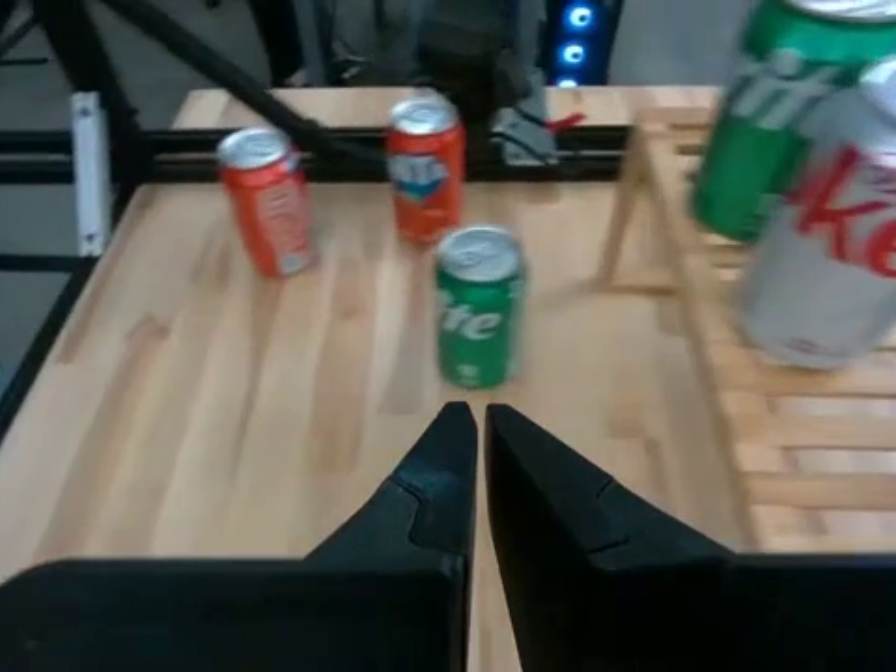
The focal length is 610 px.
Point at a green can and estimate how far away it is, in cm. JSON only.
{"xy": [480, 254], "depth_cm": 39.5}
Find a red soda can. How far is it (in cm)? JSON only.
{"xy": [256, 155], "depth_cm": 47.4}
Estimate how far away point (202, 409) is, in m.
0.472
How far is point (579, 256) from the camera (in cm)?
56.2
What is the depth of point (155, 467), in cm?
44.2
